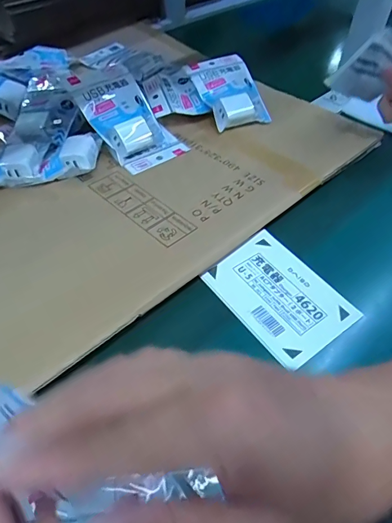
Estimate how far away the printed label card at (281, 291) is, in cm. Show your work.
Edge pixels: (235, 249), (325, 347)
Real size ≈ 14.0 cm
Size in pixels = sqrt((325 - 235)^2 + (347 - 249)^2) = 133 px
Focal length ≈ 400 px
Depth = focal length * real size / size in pixels = 400 * 14.0 / 133 = 42.1 cm
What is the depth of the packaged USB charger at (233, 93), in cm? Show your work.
Edge pixels: (184, 66), (270, 122)
Real size ≈ 15.8 cm
Size in pixels = sqrt((270 - 184)^2 + (122 - 66)^2) = 103 px
Depth = focal length * real size / size in pixels = 400 * 15.8 / 103 = 61.4 cm
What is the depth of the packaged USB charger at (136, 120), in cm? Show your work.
Edge pixels: (88, 73), (160, 164)
Real size ≈ 15.8 cm
Size in pixels = sqrt((160 - 88)^2 + (164 - 73)^2) = 116 px
Depth = focal length * real size / size in pixels = 400 * 15.8 / 116 = 54.5 cm
